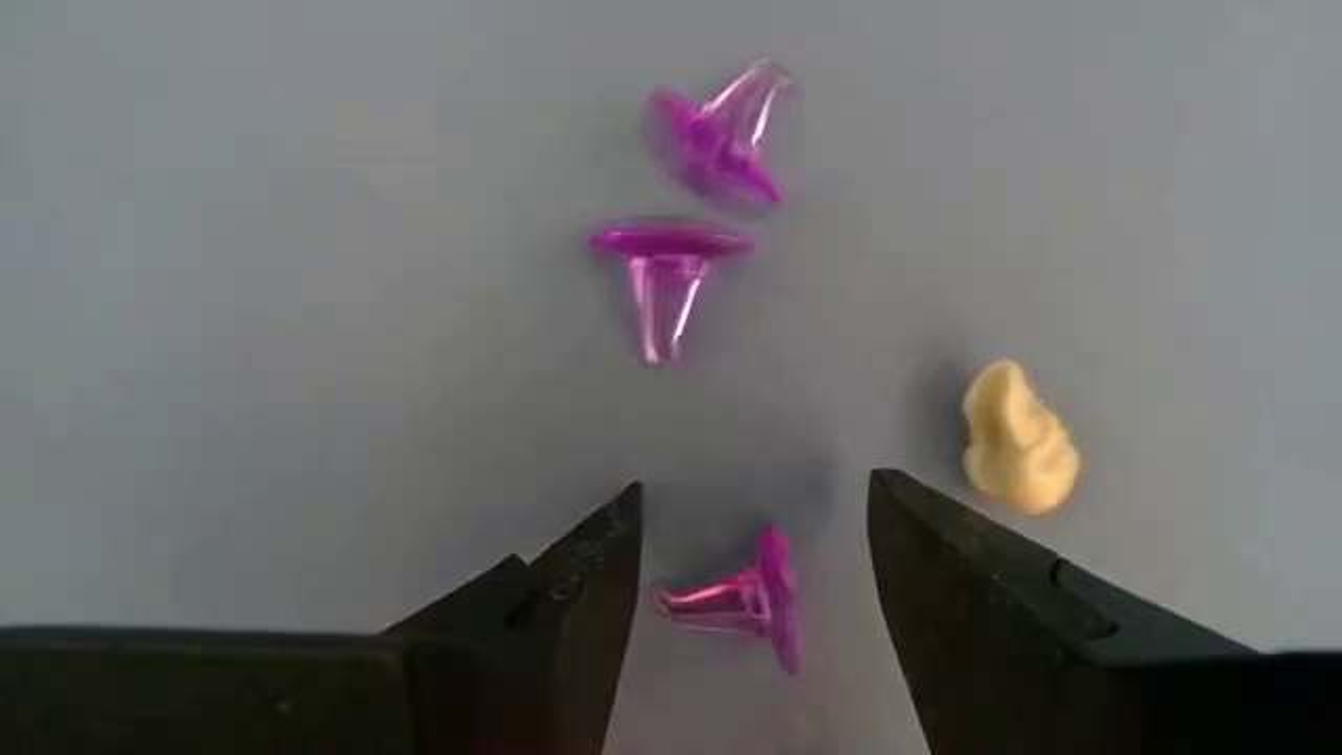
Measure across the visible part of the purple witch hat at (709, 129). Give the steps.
True size ~ 1.7 cm
Edge pixels: (651, 124), (761, 134)
Size in the image = sqrt((761 - 651)**2 + (134 - 124)**2) = 110 px
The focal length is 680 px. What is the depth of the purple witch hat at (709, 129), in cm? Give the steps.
Depth = focal length * true size / size in the image = 680 * 1.7 / 110 = 10.5 cm
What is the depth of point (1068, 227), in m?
0.115
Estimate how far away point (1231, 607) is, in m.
0.130
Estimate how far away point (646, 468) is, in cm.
10.6
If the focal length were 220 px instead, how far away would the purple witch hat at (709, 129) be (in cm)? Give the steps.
Depth = focal length * true size / size in the image = 220 * 1.7 / 110 = 3.4 cm
